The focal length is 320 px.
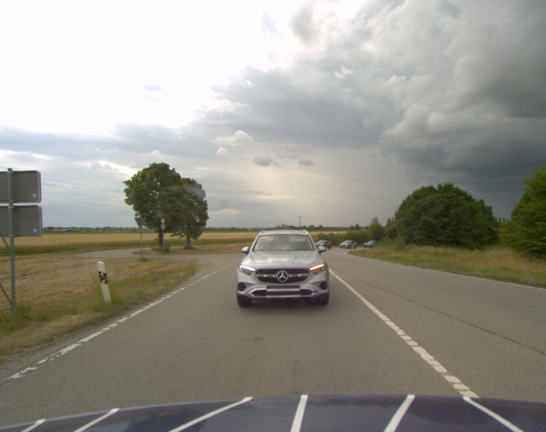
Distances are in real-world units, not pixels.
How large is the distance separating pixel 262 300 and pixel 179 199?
2701 cm

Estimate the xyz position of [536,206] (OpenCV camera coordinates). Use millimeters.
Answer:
(14945, -555, 16415)

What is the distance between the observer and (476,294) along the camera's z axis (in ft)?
25.9

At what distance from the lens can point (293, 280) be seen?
5.83 meters

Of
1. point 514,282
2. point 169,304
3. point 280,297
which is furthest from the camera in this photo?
point 514,282

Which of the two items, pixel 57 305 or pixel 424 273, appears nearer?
pixel 57 305

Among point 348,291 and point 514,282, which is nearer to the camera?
point 348,291

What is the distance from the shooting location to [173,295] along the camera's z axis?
8880 mm

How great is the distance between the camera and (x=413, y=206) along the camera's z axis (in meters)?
35.4

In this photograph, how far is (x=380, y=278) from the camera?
11.5 m

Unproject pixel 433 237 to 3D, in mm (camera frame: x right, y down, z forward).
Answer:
(16411, 2252, 30451)

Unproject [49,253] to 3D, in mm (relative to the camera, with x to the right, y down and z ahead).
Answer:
(-20027, 3514, 30844)

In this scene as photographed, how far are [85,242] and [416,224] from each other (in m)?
37.0

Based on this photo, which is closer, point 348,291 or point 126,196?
point 348,291

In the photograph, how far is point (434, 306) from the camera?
261 inches

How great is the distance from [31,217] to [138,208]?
23945 mm

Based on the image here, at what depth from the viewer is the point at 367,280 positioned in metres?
10.9

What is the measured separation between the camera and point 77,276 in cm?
1441

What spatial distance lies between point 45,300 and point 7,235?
3.57 m

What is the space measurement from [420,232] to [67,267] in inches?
1150

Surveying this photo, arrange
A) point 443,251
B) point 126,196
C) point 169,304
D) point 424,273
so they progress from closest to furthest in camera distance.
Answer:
point 169,304 < point 424,273 < point 443,251 < point 126,196

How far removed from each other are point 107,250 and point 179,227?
389 inches

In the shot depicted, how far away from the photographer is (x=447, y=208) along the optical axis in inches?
1231
